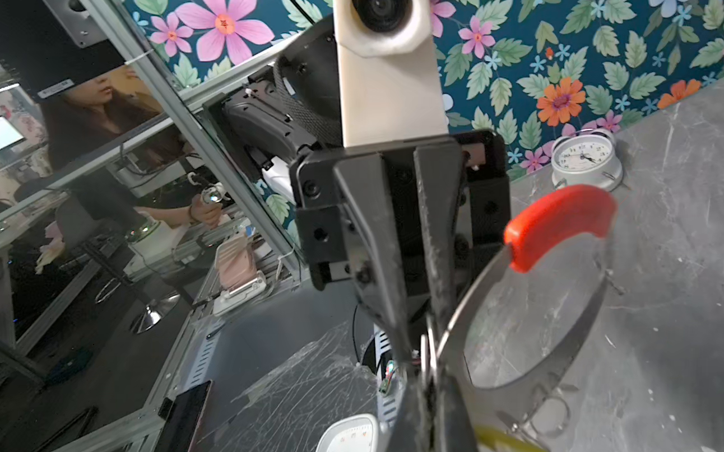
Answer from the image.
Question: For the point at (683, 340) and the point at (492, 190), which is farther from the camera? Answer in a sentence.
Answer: The point at (683, 340) lies farther out.

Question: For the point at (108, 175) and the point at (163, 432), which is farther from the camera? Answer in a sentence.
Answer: The point at (108, 175) lies farther out.

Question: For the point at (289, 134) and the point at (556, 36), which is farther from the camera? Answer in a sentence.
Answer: The point at (556, 36) lies farther out.

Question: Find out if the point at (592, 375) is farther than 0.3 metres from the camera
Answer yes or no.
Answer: yes

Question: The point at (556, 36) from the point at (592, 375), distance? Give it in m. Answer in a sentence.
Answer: They're about 0.558 metres apart.

